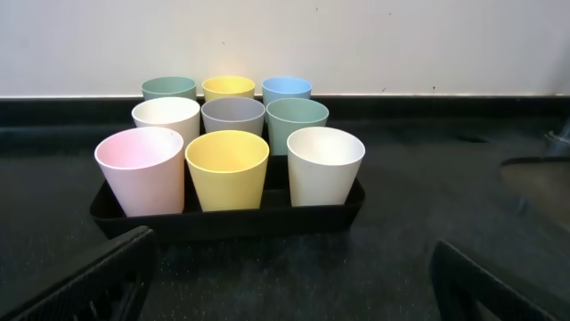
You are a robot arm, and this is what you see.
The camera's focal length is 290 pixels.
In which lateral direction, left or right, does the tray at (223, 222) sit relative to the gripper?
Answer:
Measured against the claw, the tray at (223, 222) lies left.
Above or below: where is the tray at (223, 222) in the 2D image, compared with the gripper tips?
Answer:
In the 2D image, the tray at (223, 222) is above the gripper tips.
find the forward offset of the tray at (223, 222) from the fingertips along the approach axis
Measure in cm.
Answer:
Looking down the gripper's axis, the fingertips are behind the tray at (223, 222) by 14.0cm.
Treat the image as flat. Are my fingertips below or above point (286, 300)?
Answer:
In the image, the fingertips are above point (286, 300).
